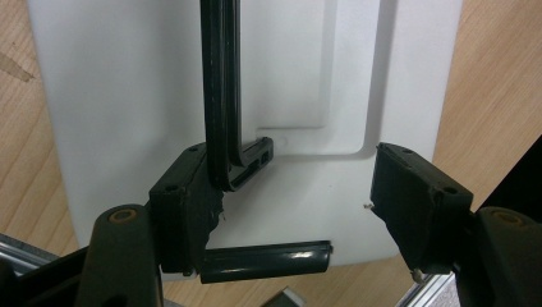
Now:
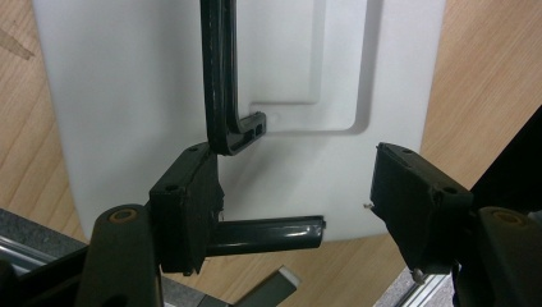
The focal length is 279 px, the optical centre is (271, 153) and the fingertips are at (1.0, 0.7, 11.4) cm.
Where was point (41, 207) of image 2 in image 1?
[40, 231]
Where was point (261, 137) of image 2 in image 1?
[268, 164]
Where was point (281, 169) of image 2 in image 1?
[288, 194]
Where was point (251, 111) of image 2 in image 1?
[257, 138]
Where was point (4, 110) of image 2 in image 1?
[2, 133]
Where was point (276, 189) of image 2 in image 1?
[281, 215]
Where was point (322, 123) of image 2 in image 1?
[331, 147]
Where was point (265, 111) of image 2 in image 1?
[271, 136]
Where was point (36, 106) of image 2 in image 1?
[35, 128]
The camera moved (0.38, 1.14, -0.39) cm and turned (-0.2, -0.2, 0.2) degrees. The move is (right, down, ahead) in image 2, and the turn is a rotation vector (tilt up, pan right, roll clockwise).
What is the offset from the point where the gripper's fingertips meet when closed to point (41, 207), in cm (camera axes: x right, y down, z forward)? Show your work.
In image 1: (40, 231)
Lens distortion: small
Without the rotation = (40, 231) rotated by (0.2, 0.2, -0.2) degrees = (42, 231)
Disparity in y = 231 − 207 = 24 px
Pixels from centre = 231 − 153 = 78 px
Depth = (focal length × move down − pixels from centre × move ahead) / disparity = (279 × 1.14 − 78 × (-0.39)) / 24 = (318.06 − (-30.42)) / 24 = 348.48 / 24 = 14.5 cm
Right of the camera = (x − centre x) × depth / focal length = (41 − 271) × 14.5 / 279 = -12.0 cm
Down from the camera = (y − centre y) × depth / focal length = (207 − 153) × 14.5 / 279 = 2.8 cm
From the fingertips = (right, down, depth) − fingertips = (-12.0, 2.8, 14.5) − (1.0, 0.7, 11.4) = (-13.0, 2.1, 3.1) cm
If I closed now, would that point be between the fingertips? no
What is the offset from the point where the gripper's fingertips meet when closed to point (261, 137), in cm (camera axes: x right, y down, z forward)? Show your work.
In image 1: (268, 164)
Lens distortion: small
Without the rotation = (268, 164) rotated by (0.2, 0.2, -0.2) degrees = (269, 163)
Disparity in y = 163 − 137 = 26 px
Pixels from centre = 163 − 153 = 10 px
Depth = (focal length × move down − pixels from centre × move ahead) / disparity = (279 × 1.14 − 10 × (-0.39)) / 26 = (318.06 − (-3.9)) / 26 = 321.96 / 26 = 12.4 cm
Right of the camera = (x − centre x) × depth / focal length = (261 − 271) × 12.4 / 279 = -0.4 cm
Down from the camera = (y − centre y) × depth / focal length = (137 − 153) × 12.4 / 279 = -0.7 cm
From the fingertips = (right, down, depth) − fingertips = (-0.4, -0.7, 12.4) − (1.0, 0.7, 11.4) = (-1.4, -1.4, 1.0) cm
If I closed now, would that point be between the fingertips? maybe
